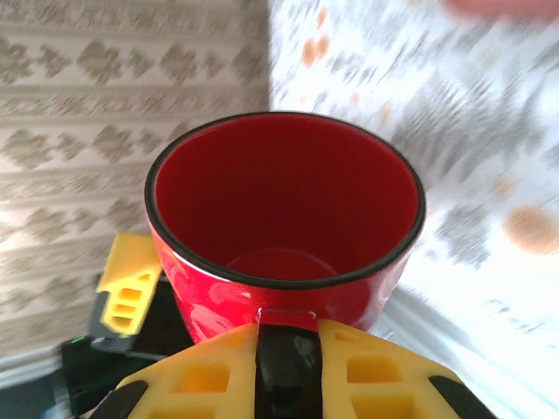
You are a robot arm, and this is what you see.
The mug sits 16.9cm from the camera.
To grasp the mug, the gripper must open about 8.0cm.
